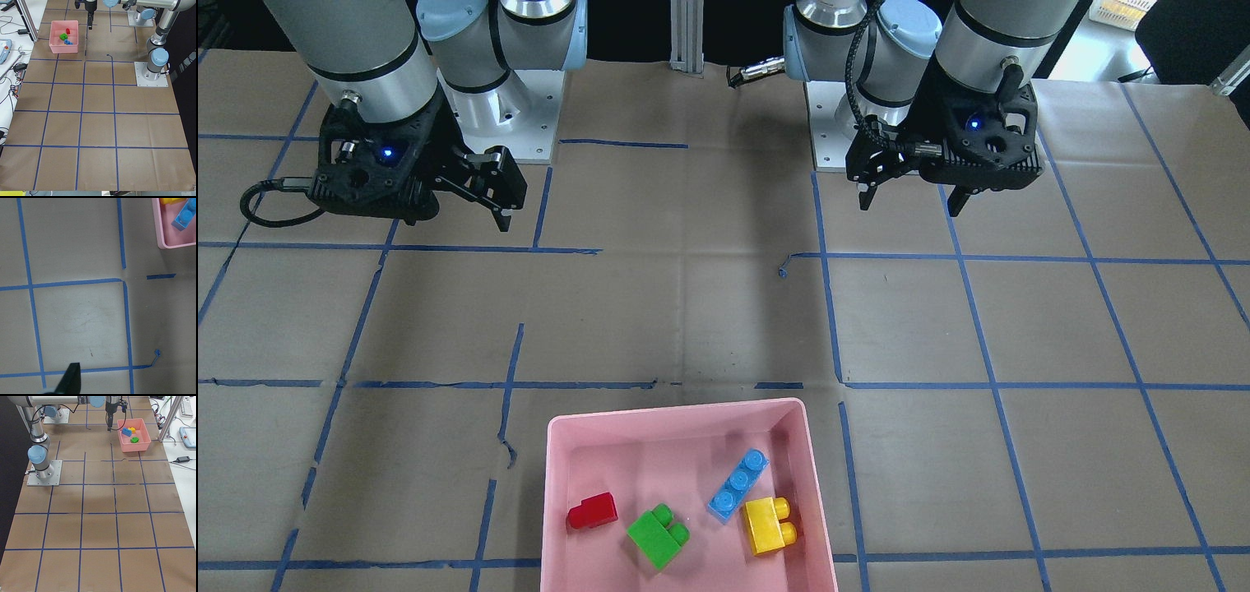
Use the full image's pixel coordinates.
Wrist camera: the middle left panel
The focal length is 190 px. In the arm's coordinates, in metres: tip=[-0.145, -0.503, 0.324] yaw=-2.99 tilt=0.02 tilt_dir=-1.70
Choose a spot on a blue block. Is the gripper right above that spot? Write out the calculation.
Blue block: pixel (188, 213)
Spot straight below the gripper: (130, 306)
Error right in the picture ≈ 0.125 m
Error up in the picture ≈ 0.205 m
Picture right, in the arm's axes = (cos(yaw), sin(yaw)) = (cos(-2.99), sin(-2.99)) = (-0.989, -0.151)
Picture up, in the arm's axes = (-sin(yaw), cos(yaw)) = (0.151, -0.989)
Move = error right × picture right + error up × picture up = 0.125 × (-0.989, -0.151) + 0.205 × (0.151, -0.989) = (-0.093, -0.222) m
New position = tip + move = (-0.145, -0.503) + (-0.093, -0.222) = (-0.238, -0.725) m
Distance to move = √((-0.093)² + (-0.222)²) = 0.241 m
Lined up (within 0.02 m)? 0.241 ≥ 0.02, so no
